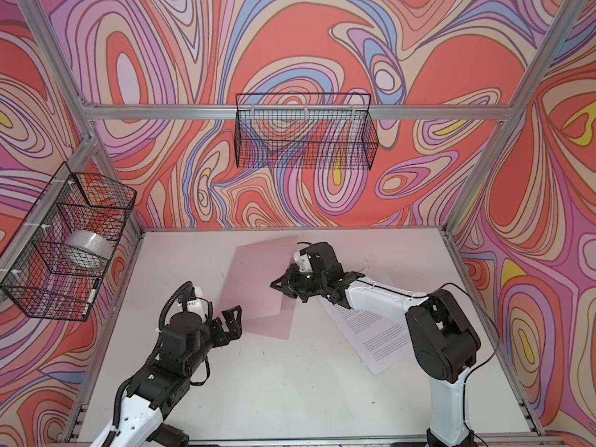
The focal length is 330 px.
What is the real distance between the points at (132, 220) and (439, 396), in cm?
110.7
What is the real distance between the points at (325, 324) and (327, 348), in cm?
7.8
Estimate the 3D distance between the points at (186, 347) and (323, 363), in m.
0.45
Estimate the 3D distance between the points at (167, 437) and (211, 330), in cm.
22.6
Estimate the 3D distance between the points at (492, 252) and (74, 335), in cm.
125.7
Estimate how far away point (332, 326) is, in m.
0.97
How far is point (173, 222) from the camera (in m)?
1.25
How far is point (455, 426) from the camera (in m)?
0.61
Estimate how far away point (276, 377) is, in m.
0.88
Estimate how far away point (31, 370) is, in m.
0.73
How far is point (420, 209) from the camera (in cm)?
123.3
